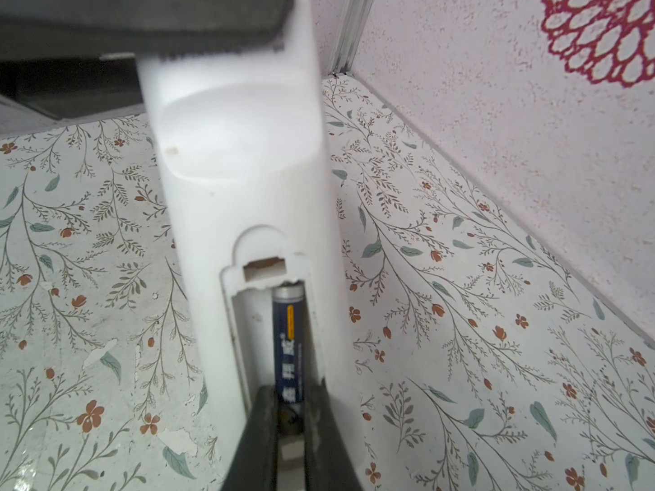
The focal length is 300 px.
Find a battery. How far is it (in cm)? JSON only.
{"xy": [287, 295], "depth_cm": 8.2}
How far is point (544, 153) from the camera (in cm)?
45.1
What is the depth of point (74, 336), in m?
0.270
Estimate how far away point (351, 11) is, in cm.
61.8
